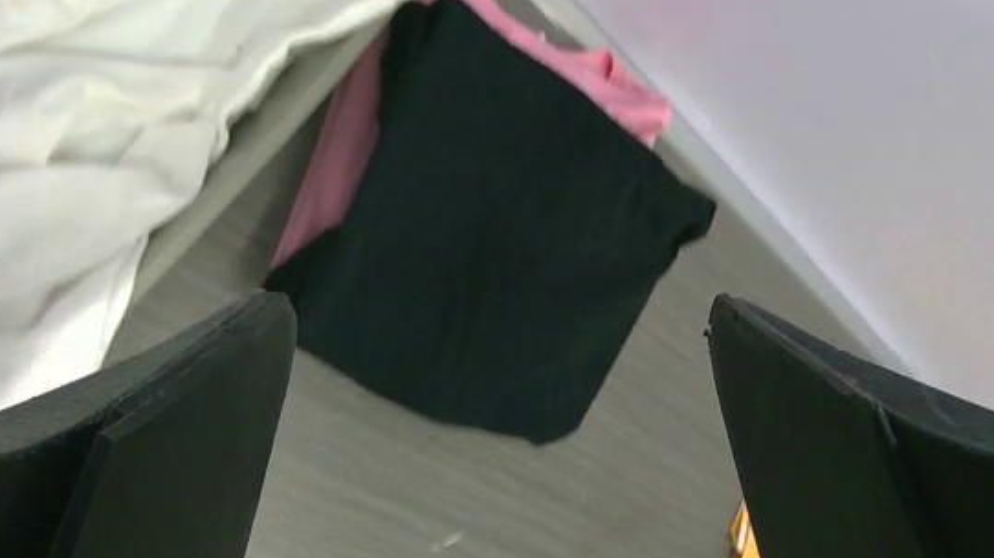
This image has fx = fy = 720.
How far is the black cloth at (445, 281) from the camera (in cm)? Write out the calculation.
Physical size: about 18.6 cm
Edges: (374, 390), (574, 88)
Apparent size = sqrt((574 - 374)^2 + (390 - 88)^2) = 362 px
Depth = focal length * physical size / apparent size = 720 * 18.6 / 362 = 37.0 cm
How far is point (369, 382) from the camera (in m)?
0.355
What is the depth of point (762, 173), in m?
0.583
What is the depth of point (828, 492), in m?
0.097
